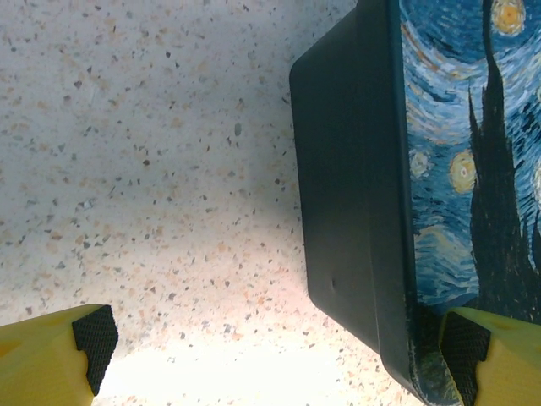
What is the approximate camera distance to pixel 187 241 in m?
0.141

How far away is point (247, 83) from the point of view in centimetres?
14.6

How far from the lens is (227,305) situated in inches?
5.85

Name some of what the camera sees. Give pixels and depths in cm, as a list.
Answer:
- speckled table (152, 169): 13.6 cm

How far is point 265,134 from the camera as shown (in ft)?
0.492

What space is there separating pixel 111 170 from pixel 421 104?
0.113 metres

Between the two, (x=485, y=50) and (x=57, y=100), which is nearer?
(x=485, y=50)

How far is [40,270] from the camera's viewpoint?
12.5 cm

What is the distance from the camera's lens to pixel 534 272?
0.360 ft

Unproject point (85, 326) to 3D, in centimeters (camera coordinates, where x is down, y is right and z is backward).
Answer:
(3.1, -4.6, -8.1)

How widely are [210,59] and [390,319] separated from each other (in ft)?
0.399

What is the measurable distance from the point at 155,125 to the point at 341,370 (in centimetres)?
14.9

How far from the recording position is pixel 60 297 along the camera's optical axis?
0.127 m

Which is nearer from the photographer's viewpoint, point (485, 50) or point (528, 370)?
point (528, 370)

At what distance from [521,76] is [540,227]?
0.156 feet

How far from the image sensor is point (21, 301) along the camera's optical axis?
0.123 meters

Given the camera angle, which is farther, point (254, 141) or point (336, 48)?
point (254, 141)

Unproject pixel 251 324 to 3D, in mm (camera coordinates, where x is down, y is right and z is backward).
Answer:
(57, -9, -152)
